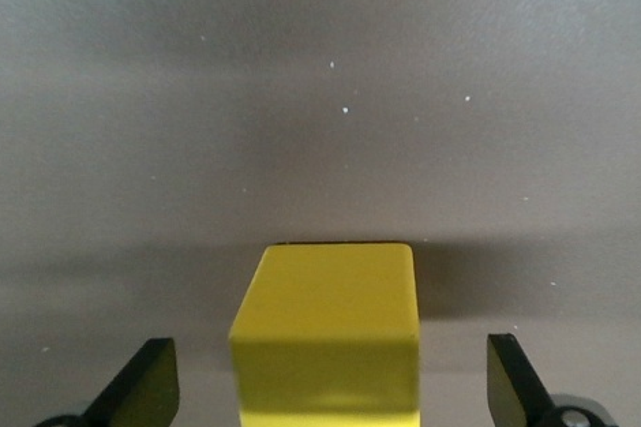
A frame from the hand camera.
### How far must the end effector travel sideways and vertically to aim directly at the block?
Left: 0.1 cm and up: 1.5 cm.

### What is the depth value of the block?
13.8 cm.

